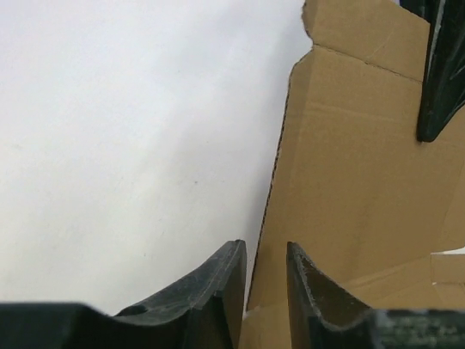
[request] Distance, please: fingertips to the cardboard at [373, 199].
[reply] About 87 millimeters
